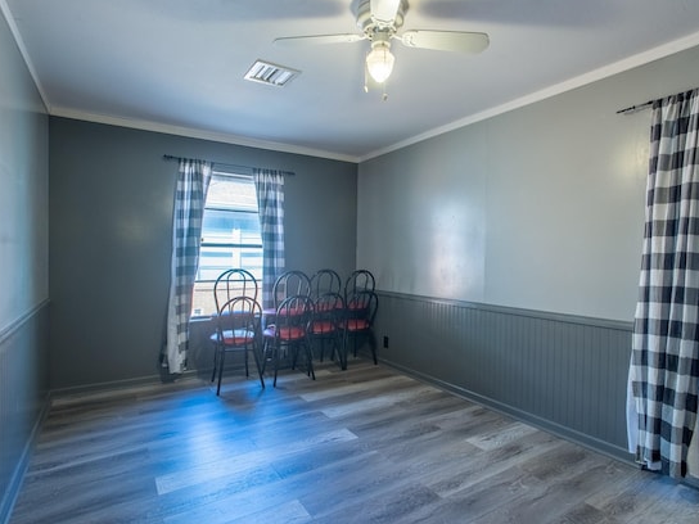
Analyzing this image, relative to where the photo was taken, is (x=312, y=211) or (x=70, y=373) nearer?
(x=70, y=373)

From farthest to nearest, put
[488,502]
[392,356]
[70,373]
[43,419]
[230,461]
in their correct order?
[392,356] → [70,373] → [43,419] → [230,461] → [488,502]

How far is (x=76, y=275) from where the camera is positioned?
3531 millimetres

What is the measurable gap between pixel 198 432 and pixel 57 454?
80 centimetres

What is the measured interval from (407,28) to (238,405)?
296 cm

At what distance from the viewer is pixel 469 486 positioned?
218 centimetres

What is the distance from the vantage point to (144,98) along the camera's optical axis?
124 inches

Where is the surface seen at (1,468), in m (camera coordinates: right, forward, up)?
(-1.59, 1.89, -0.94)

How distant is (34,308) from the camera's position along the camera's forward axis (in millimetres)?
2705

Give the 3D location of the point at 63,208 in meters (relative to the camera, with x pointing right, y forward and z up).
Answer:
(-2.40, 3.46, 0.45)

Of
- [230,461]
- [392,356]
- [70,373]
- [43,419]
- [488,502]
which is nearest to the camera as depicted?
[488,502]

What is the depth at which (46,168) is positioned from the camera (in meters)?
3.28

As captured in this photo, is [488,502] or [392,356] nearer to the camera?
[488,502]

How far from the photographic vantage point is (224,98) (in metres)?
3.13

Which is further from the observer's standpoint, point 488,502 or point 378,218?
point 378,218

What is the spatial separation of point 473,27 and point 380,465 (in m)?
2.50

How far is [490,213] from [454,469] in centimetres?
196

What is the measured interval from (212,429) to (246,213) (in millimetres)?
2242

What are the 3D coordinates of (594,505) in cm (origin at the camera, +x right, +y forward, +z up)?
(124, 202, -123)

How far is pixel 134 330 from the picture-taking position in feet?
12.4

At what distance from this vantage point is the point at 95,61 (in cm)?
256

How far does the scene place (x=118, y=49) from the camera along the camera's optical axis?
241 cm

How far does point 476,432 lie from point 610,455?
32.3 inches
